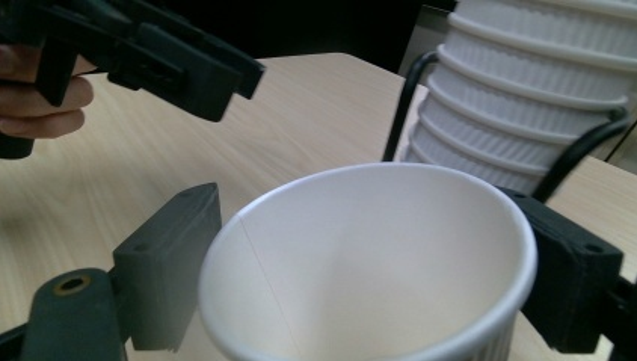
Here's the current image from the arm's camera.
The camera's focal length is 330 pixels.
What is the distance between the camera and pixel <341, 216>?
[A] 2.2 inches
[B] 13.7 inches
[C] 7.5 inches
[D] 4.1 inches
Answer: [D] 4.1 inches
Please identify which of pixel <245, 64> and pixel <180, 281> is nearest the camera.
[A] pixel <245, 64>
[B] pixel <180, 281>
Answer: [B] pixel <180, 281>
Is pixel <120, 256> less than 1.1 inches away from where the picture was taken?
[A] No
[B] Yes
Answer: [A] No
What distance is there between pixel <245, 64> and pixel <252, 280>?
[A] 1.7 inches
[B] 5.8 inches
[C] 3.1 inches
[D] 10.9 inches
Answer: [B] 5.8 inches
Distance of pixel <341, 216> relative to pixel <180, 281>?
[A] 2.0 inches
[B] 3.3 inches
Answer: [A] 2.0 inches
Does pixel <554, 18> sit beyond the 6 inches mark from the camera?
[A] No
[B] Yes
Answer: [A] No
